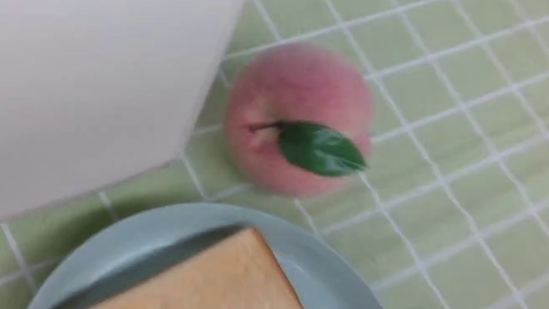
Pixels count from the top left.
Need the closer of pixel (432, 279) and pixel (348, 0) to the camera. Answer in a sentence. Comparing how far pixel (432, 279) and pixel (348, 0) are from the camera, the nearer is pixel (432, 279).
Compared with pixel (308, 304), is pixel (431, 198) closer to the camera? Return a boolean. False
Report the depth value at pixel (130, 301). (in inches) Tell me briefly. Pixel (130, 301) sits 12.2 in from the camera.
